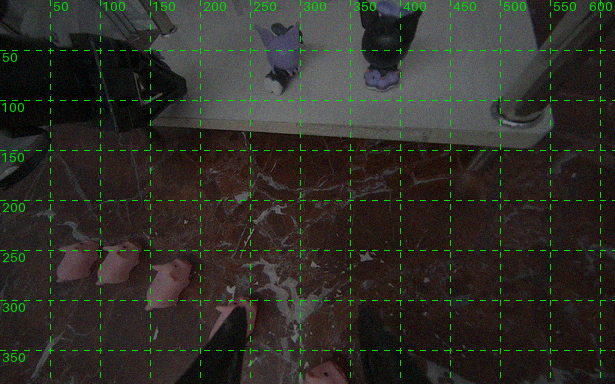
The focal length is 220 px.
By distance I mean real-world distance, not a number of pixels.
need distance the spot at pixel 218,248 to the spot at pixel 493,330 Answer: Roughly 255 mm.
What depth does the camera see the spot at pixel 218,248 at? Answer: Looks like 246 mm.
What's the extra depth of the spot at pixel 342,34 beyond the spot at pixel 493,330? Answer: Roughly 90 mm.
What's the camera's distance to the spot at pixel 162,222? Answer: Roughly 282 mm.
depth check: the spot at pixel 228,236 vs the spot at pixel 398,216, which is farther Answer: The spot at pixel 228,236 is the more distant one.
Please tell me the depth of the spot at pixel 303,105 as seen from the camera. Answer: Estimated at 218 mm.
